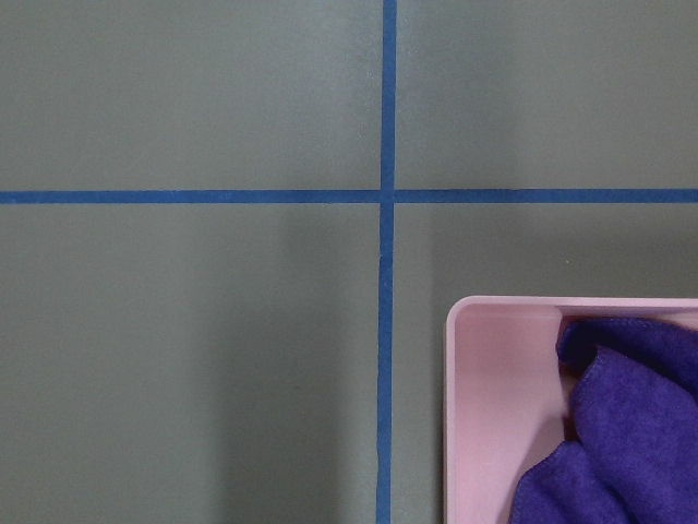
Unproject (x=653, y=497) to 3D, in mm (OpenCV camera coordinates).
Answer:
(179, 140, 296)

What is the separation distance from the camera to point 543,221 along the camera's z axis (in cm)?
35.8

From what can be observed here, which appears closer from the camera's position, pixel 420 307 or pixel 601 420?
pixel 601 420

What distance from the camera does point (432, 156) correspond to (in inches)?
14.53

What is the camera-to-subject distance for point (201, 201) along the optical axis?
38.0 cm

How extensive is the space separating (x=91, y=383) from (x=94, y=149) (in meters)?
0.18

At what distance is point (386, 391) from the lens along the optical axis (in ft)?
1.17

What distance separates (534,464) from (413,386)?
95 millimetres

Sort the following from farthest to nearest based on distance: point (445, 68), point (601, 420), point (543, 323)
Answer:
1. point (445, 68)
2. point (543, 323)
3. point (601, 420)

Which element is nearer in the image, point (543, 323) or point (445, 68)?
point (543, 323)

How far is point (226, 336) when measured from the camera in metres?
0.37

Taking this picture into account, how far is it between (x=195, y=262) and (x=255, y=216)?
5.6 centimetres

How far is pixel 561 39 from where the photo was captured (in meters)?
0.37

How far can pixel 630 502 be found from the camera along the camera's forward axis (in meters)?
0.31

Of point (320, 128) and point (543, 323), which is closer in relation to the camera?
point (543, 323)

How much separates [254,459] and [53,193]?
254mm

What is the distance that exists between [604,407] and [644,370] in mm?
34

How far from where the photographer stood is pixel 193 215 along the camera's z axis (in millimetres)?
380

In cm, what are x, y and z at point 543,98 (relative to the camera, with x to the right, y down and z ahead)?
(14.0, -11.7, 36.6)

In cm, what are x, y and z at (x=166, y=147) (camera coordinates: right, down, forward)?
(-14.1, -8.6, 38.6)

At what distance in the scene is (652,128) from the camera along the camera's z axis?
1.175 ft

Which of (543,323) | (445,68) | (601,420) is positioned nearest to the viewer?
(601,420)

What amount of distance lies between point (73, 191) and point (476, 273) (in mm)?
311
